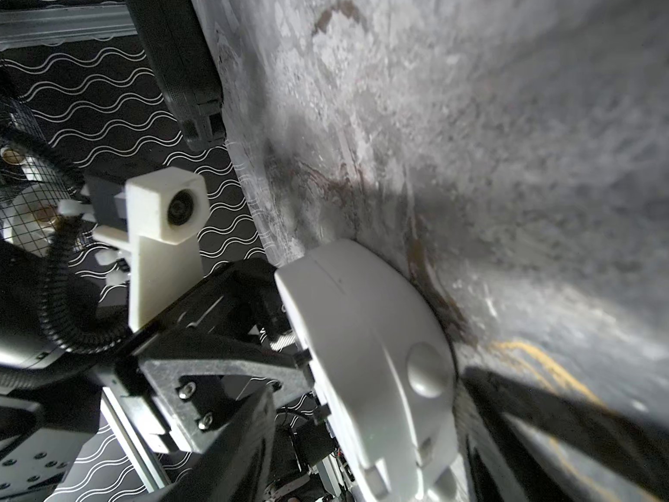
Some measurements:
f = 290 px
- How do I get my jaws over to the black case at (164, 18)? Need all three directions.
- left by 23.4 centimeters / up by 14.7 centimeters / forward by 33.4 centimeters
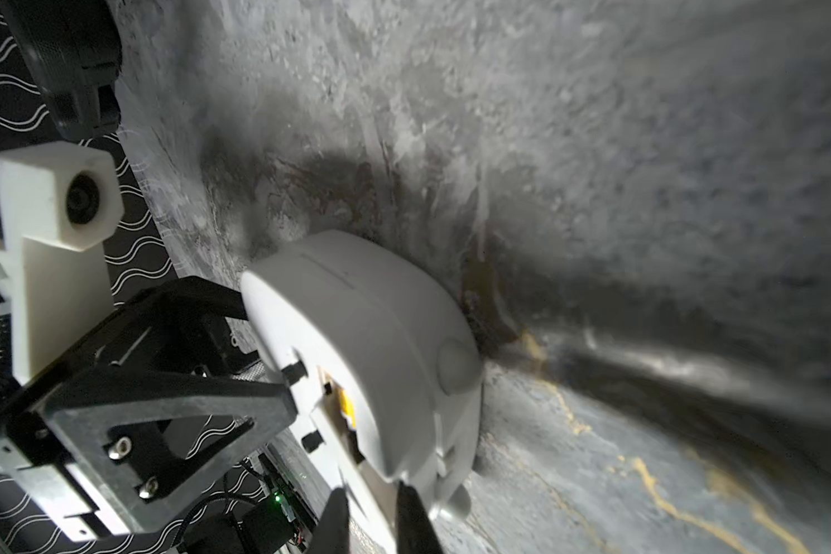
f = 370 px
- How do I get my jaws over to the black case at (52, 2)? Need all three directions.
- left by 24.6 centimeters / up by 14.8 centimeters / forward by 27.9 centimeters
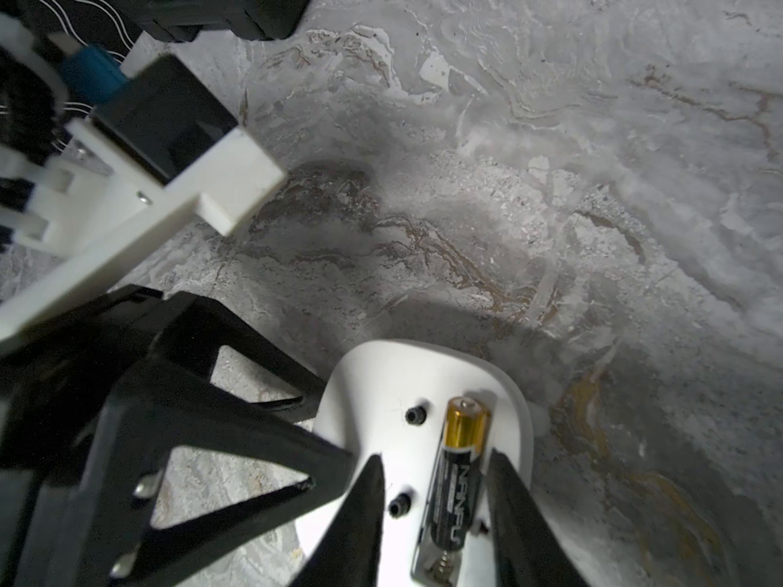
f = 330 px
- How do I get my jaws over to the battery? Need all three directions.
- right by 0.6 centimeters / down by 1.4 centimeters / forward by 0.9 centimeters
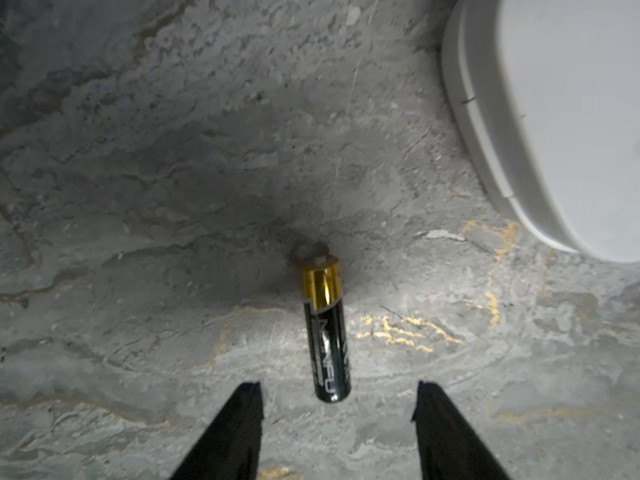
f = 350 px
- How do I get my jaws over to the battery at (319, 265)? Need all three directions.
- left by 0.8 centimeters / up by 1.7 centimeters / forward by 3.8 centimeters
